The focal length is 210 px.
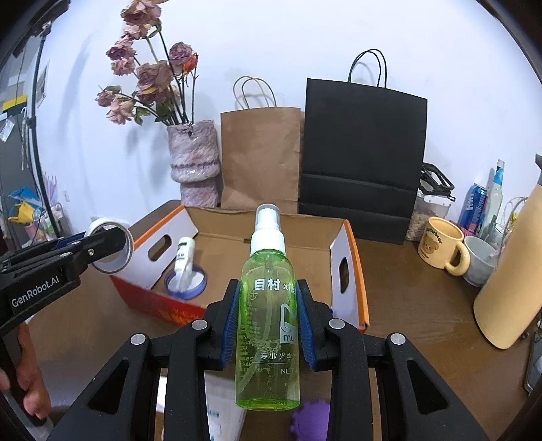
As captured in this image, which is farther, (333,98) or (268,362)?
(333,98)

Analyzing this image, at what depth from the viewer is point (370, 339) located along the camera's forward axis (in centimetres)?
6.7

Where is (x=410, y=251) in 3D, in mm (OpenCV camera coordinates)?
(312, 45, 376)

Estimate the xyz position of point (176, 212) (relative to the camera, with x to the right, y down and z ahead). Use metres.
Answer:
(-0.179, -0.036, 0.381)

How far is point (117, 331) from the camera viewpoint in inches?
8.33

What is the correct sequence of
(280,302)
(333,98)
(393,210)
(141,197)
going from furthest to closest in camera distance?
(141,197) > (393,210) > (333,98) > (280,302)

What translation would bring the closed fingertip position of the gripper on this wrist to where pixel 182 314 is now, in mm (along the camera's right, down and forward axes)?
(-99, 60, 81)

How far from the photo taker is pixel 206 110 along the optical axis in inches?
19.06

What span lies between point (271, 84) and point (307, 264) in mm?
422

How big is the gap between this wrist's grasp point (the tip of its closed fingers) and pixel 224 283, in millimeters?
199

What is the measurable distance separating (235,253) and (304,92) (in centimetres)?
39.5

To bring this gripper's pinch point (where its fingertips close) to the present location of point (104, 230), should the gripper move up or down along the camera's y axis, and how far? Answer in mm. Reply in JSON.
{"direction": "up", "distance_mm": 36}

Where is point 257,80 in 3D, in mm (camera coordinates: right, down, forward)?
(-26, -368, 417)

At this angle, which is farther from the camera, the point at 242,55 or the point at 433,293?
the point at 242,55

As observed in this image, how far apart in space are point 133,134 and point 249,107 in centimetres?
45.4

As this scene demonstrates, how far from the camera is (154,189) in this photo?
26.24 inches

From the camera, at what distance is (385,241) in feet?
1.34

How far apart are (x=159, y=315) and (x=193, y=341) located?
0.22 m

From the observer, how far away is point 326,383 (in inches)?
6.79

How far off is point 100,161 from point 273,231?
3.244 ft

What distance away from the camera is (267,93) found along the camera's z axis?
1.415 ft

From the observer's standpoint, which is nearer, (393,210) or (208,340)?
(208,340)

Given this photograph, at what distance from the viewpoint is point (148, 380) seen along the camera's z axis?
0.156 feet

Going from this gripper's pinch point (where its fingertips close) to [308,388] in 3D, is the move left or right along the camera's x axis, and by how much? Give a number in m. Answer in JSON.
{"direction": "right", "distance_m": 0.042}

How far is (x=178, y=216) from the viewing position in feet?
1.26

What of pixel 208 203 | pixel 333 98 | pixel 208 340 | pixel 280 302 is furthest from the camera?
pixel 208 203

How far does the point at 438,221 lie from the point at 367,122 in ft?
0.86
